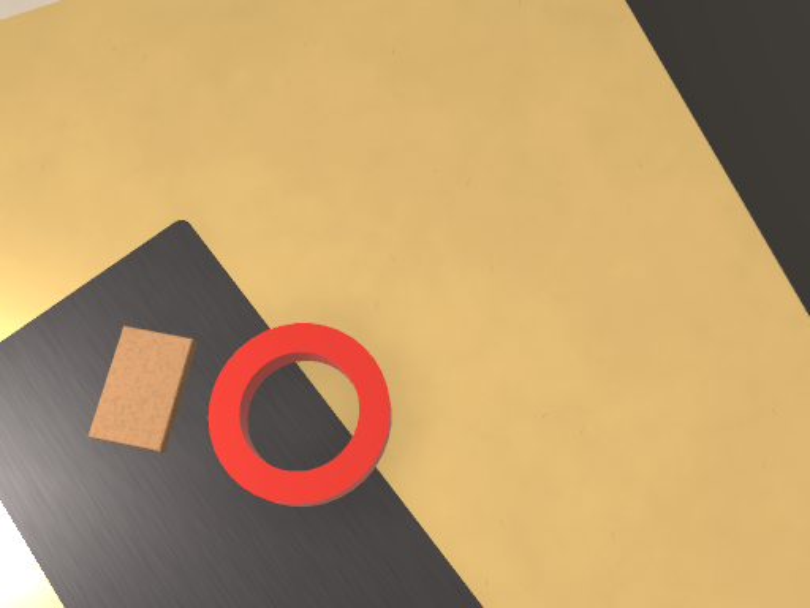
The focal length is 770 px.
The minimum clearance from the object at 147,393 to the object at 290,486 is 26 mm.
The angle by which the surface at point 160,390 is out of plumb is 90°.
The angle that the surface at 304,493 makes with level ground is 1°.
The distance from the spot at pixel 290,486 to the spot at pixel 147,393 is 116 mm.
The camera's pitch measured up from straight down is 18°.
